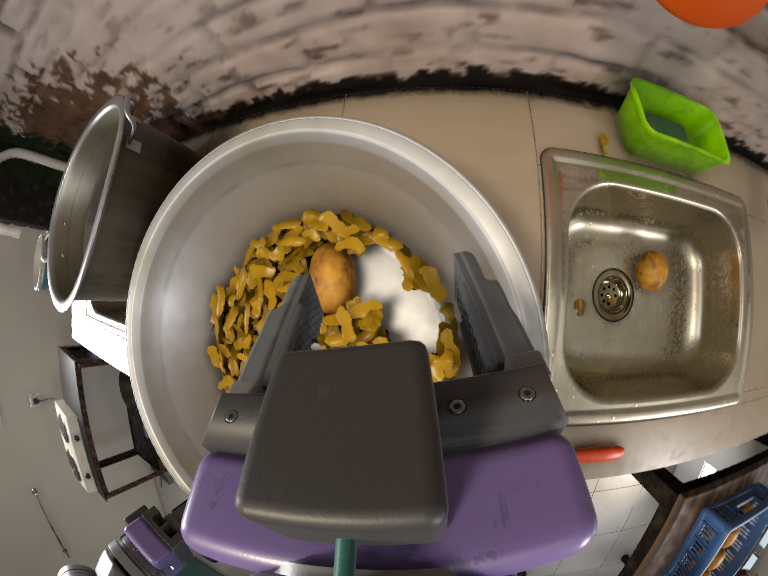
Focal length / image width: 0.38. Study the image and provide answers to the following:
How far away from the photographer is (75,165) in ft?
1.002

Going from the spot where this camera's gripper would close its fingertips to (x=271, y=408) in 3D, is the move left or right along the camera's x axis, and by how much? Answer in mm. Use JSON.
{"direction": "left", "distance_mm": 20}

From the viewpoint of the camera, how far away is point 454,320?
298 mm

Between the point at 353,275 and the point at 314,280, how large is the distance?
0.047 metres

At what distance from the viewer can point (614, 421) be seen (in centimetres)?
28.8

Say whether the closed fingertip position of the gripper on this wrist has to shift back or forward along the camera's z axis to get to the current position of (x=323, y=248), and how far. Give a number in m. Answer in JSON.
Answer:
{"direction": "forward", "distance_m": 0.186}

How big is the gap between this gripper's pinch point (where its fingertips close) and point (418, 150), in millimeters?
109

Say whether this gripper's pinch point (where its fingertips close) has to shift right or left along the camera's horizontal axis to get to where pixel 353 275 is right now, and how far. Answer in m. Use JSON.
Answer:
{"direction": "left", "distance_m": 0.037}

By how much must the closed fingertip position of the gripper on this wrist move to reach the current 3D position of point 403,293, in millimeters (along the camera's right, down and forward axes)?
(24, 8, 205)

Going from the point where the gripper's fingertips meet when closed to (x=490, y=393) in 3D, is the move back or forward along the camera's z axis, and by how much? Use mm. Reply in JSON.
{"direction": "back", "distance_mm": 93}

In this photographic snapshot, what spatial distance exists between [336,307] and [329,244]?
76mm

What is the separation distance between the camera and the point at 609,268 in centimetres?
42.3

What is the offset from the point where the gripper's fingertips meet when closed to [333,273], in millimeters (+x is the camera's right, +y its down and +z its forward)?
(-58, -15, 174)

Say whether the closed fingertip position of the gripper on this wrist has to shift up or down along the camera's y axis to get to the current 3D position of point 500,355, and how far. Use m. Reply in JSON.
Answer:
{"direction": "down", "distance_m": 0.023}

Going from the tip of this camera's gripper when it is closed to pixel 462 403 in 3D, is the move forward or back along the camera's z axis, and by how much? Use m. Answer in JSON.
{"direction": "back", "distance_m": 0.094}

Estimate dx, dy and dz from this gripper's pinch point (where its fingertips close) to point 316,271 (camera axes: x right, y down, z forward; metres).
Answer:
(-0.079, -0.018, 0.178)

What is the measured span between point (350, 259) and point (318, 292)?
56 millimetres

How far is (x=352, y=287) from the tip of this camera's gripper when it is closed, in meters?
0.192

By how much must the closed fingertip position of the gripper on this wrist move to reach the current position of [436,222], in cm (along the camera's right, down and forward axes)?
(4.4, -5.3, 8.3)

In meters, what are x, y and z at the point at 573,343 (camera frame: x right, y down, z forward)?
(0.326, 0.096, 0.430)
